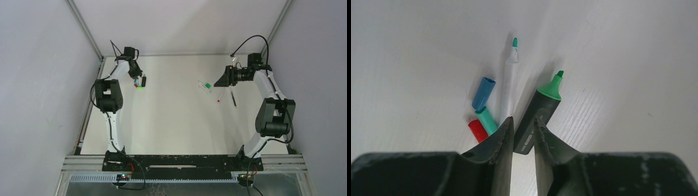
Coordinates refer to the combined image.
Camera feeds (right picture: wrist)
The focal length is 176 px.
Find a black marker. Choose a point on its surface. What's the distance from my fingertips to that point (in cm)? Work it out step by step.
Where the fingertips would meet: at (523, 119), depth: about 14.9 cm
Black marker: at (537, 112), depth: about 17.5 cm
Forward = object depth - fingertip depth = 17.5 - 14.9 = 2.6 cm
Right of the fingertips: about 1.3 cm
Down from the fingertips: about -0.4 cm
Straight-line distance = sqrt(forward^2 + right^2 + down^2) = sqrt(2.6^2 + 1.3^2 + (-0.4)^2) = 2.9 cm
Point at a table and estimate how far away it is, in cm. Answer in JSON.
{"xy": [617, 61], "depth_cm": 18.3}
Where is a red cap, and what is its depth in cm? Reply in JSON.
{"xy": [478, 130], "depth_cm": 17.8}
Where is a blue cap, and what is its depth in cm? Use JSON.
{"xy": [484, 93], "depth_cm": 16.2}
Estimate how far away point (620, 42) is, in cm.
17.6
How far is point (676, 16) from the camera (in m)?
0.176
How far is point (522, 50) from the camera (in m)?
0.160
